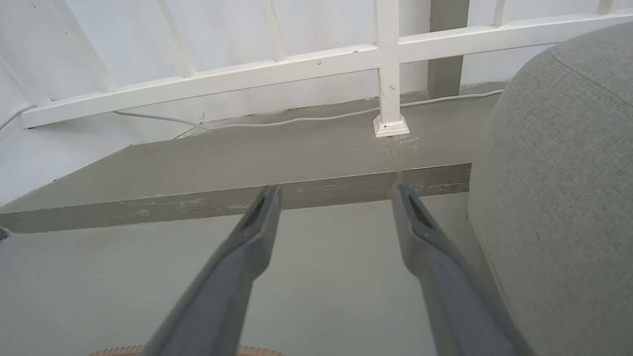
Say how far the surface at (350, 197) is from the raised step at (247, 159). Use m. approximately 0.250 metres
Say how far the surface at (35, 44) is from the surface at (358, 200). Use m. approximately 0.790 metres
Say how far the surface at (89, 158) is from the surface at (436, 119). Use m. approximately 0.912 metres
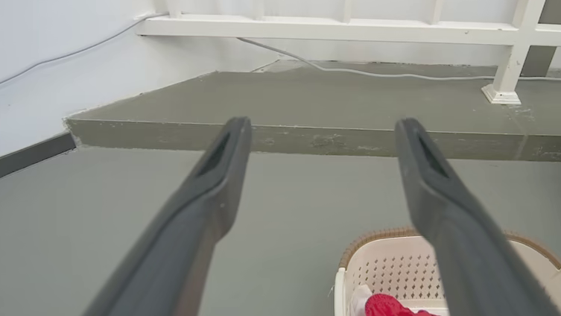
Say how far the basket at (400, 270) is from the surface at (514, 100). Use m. approximately 0.561 metres
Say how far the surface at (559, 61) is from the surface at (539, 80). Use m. approximately 0.131 metres
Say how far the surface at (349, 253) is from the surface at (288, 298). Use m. approximately 0.165 metres
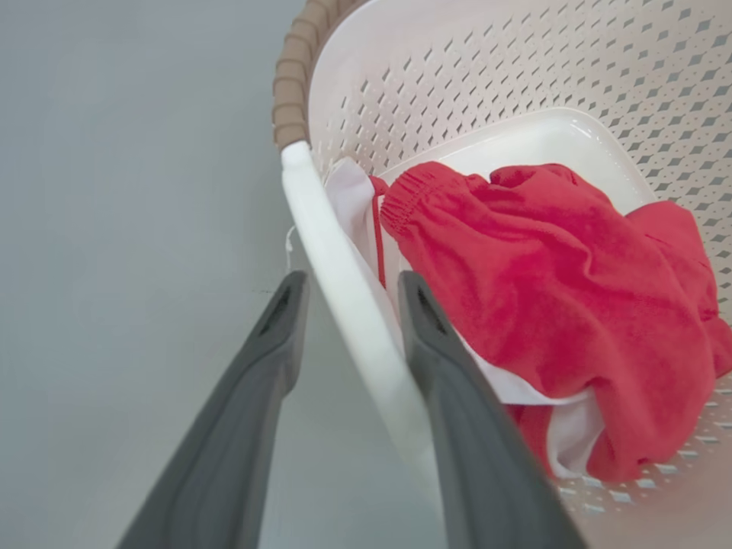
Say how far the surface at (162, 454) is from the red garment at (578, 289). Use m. approximately 0.224 metres
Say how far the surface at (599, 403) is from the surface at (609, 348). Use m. approximately 0.020 metres
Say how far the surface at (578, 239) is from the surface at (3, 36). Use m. approximately 0.377 metres
